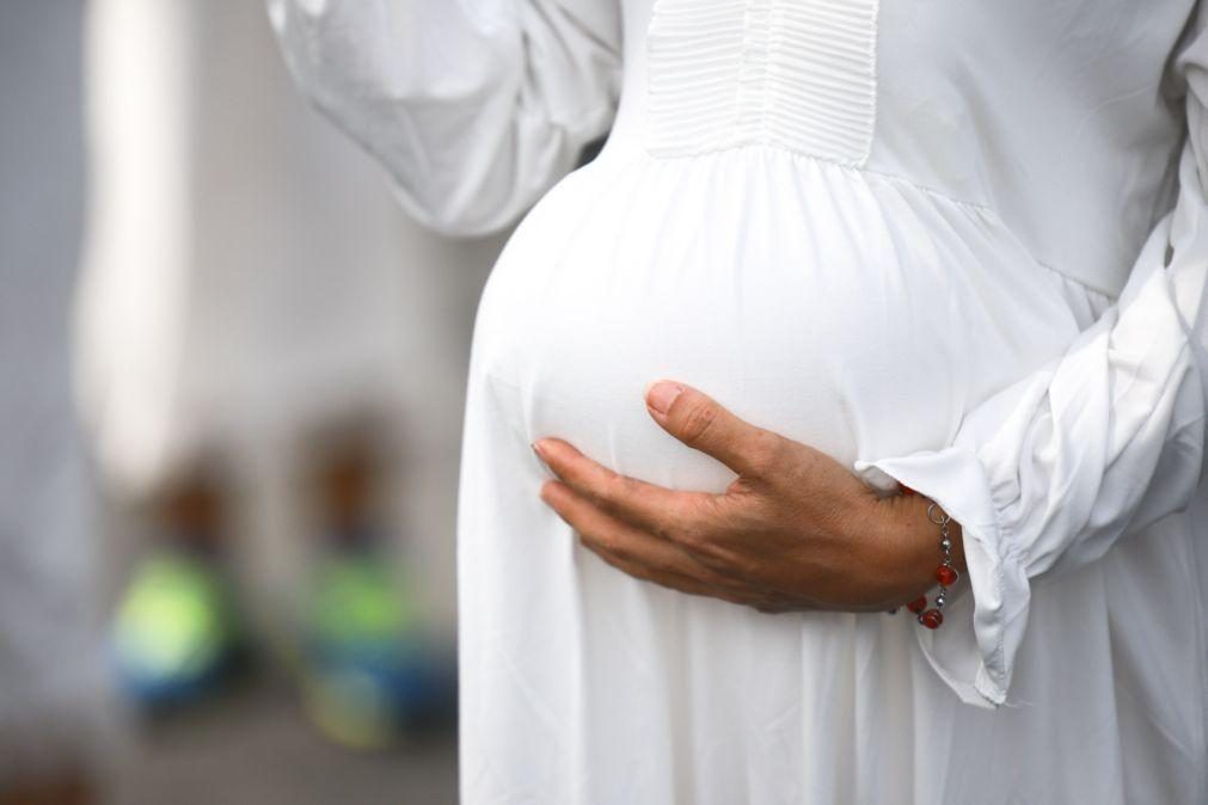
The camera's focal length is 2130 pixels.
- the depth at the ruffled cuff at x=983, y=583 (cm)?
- 94.1 centimetres
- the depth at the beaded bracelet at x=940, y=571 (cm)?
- 96.9 centimetres
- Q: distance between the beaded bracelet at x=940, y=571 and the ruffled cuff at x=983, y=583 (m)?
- 0.032 metres
